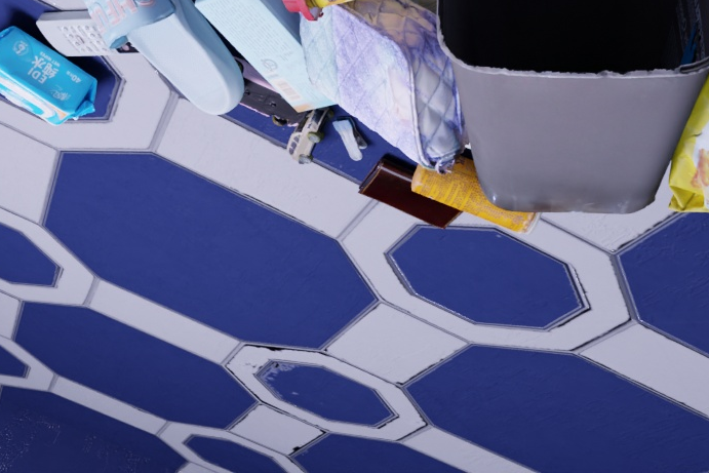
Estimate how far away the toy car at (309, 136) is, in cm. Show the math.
Edges: (327, 107), (299, 164)
True size across the line of sight ≈ 7.2 cm
Size in pixels = √((327 − 299)² + (164 − 107)²) = 64 px
Focal length ≈ 940 px
Distance from the camera = focal length × true size ÷ size in pixels = 940 × 7.2 ÷ 64 = 105.8 cm
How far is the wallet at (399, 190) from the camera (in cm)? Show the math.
Edges: (370, 171), (460, 211)
True size across the line of sight ≈ 12.1 cm
Size in pixels = √((460 − 370)² + (211 − 171)²) = 98 px
Distance from the camera = focal length × true size ÷ size in pixels = 940 × 12.1 ÷ 98 = 116.1 cm
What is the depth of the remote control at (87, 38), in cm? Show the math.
Edges: (36, 21), (136, 51)
True size across the line of sight ≈ 11.7 cm
Size in pixels = √((136 − 36)² + (51 − 21)²) = 104 px
Distance from the camera = focal length × true size ÷ size in pixels = 940 × 11.7 ÷ 104 = 105.8 cm
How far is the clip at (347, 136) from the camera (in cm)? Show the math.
Edges: (338, 117), (361, 159)
True size across the line of sight ≈ 5.6 cm
Size in pixels = √((361 − 338)² + (159 − 117)²) = 48 px
Distance from the camera = focal length × true size ÷ size in pixels = 940 × 5.6 ÷ 48 = 109.7 cm
